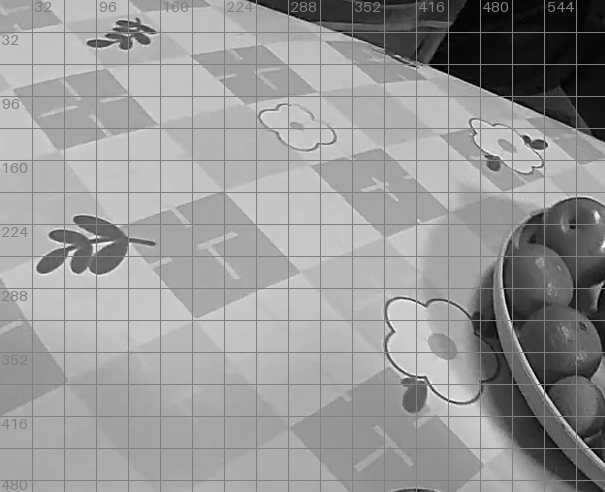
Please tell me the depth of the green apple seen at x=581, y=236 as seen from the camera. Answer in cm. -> 31.0 cm
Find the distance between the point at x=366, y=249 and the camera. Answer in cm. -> 31.2 cm
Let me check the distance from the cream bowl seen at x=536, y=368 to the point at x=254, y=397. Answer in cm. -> 12.0 cm
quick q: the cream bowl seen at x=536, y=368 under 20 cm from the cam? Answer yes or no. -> no
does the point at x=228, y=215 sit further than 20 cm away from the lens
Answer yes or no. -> yes
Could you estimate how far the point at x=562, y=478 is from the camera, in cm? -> 25.3 cm
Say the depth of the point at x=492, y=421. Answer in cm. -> 26.4 cm
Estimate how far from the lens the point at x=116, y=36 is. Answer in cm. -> 37.5 cm
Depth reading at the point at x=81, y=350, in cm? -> 22.7 cm
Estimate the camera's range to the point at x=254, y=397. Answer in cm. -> 23.6 cm
